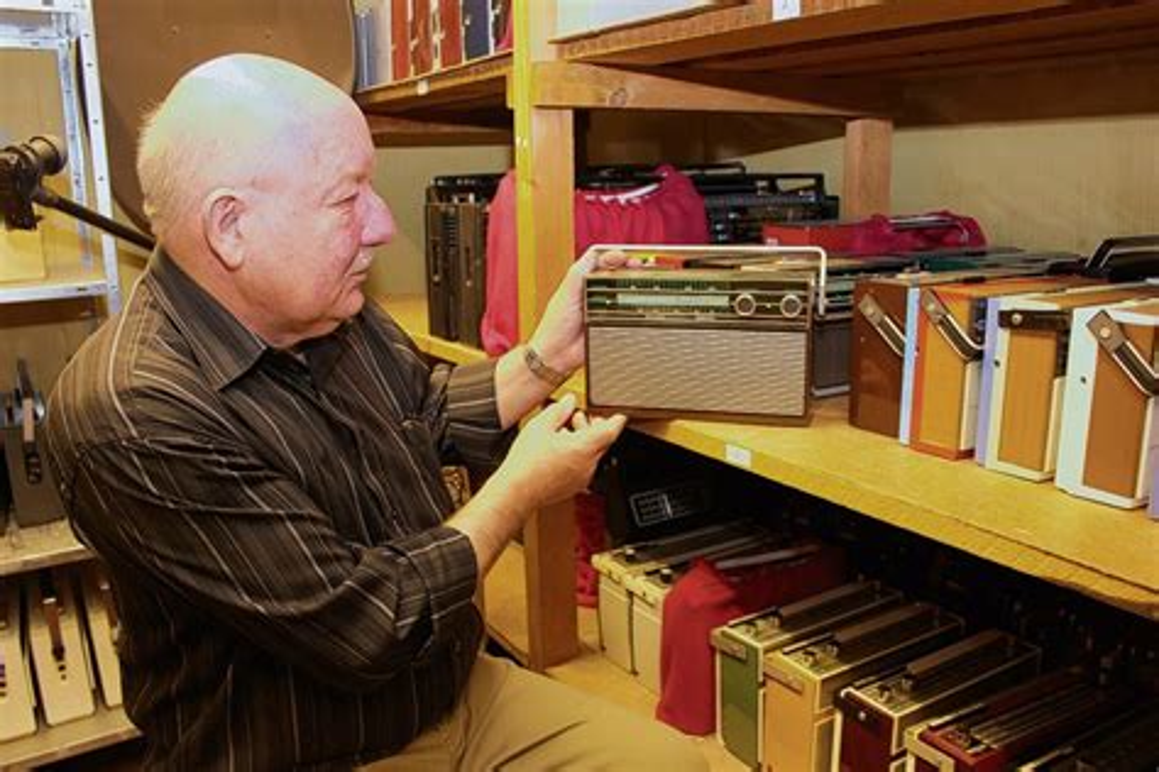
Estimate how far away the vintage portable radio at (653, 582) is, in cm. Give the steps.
Edge pixels: (744, 523), (616, 665)
True size: about 32.3 cm
Size in the image = sqrt((744 - 616)^2 + (665 - 523)^2) = 191 px
Focal length: about 980 px
Distance = focal length * true size / size in the image = 980 * 32.3 / 191 = 165.7 cm
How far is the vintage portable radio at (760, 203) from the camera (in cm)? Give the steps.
Edge pixels: (703, 201), (838, 201)
True size: about 25.6 cm
Size in the image = 838 - 703 = 135 px
Distance = focal length * true size / size in the image = 980 * 25.6 / 135 = 185.8 cm
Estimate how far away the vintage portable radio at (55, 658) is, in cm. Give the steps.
Edge pixels: (45, 572), (72, 721)
True size: about 29.6 cm
Size in the image = sqrt((72 - 45)^2 + (721 - 572)^2) = 151 px
Distance = focal length * true size / size in the image = 980 * 29.6 / 151 = 192.1 cm
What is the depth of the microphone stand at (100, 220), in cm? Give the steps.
Edge pixels: (33, 192), (154, 248)
True size: about 24.8 cm
Size in the image = sqrt((154 - 33)^2 + (248 - 192)^2) = 133 px
Distance = focal length * true size / size in the image = 980 * 24.8 / 133 = 182.7 cm
